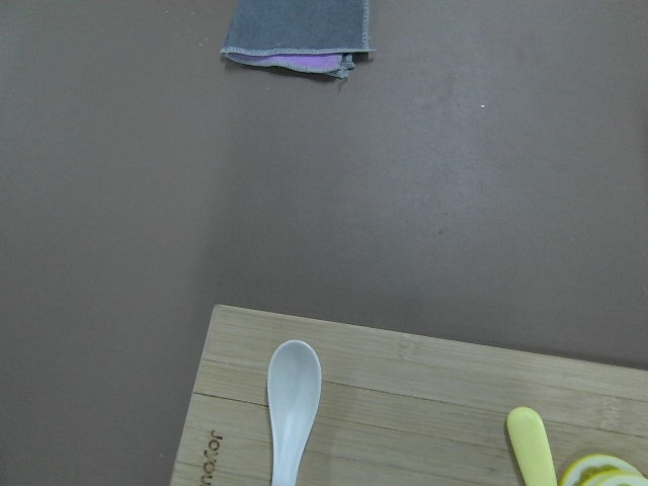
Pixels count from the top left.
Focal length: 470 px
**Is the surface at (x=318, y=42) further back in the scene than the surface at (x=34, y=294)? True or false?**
True.

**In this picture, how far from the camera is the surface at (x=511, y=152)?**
About 38.9 centimeters.

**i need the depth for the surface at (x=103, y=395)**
About 34.4 centimeters.

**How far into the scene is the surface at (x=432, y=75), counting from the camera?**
About 42.0 centimeters.

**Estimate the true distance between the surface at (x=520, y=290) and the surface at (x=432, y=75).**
About 20.4 centimeters.

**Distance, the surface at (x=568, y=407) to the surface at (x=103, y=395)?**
About 32.4 centimeters.

